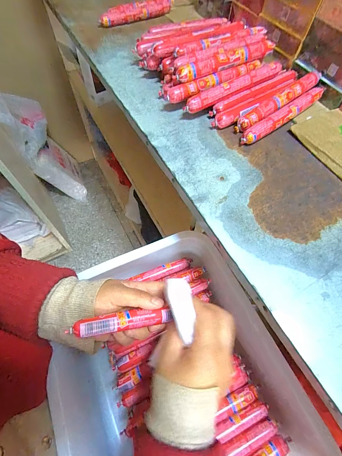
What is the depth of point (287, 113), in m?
0.315
